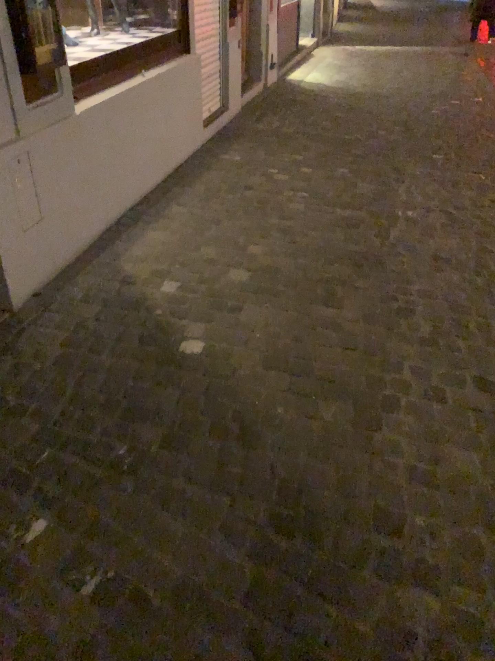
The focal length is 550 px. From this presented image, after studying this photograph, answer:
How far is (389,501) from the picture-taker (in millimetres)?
1569

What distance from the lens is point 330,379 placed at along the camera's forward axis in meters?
2.02

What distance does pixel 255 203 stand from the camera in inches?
136

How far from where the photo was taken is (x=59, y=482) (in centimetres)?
158

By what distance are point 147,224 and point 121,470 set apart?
1794mm

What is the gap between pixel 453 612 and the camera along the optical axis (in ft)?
4.26

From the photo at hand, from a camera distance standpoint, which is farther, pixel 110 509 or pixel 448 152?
pixel 448 152

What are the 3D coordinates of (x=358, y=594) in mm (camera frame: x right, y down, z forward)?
(270, 651, 1330)

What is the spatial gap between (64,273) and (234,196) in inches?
54.4

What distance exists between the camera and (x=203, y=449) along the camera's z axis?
170 centimetres

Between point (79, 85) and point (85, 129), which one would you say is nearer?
point (85, 129)

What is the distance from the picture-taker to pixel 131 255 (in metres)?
2.77

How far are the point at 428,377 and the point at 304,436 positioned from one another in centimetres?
59

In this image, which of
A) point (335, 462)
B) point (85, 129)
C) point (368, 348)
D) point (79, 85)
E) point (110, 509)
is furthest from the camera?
point (79, 85)

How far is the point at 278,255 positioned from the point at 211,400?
1197 mm

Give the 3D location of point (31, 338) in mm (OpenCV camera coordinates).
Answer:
(-836, 58, 2141)

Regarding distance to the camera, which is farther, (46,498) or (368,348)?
(368,348)

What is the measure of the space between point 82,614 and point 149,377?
849mm

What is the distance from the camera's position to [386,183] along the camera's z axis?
3939 millimetres

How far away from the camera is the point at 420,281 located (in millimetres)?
2701

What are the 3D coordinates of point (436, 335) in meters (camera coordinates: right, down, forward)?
(0.79, 0.05, 2.30)

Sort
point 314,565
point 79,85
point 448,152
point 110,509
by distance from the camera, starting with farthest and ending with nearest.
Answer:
1. point 448,152
2. point 79,85
3. point 110,509
4. point 314,565

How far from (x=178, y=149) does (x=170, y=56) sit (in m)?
0.60
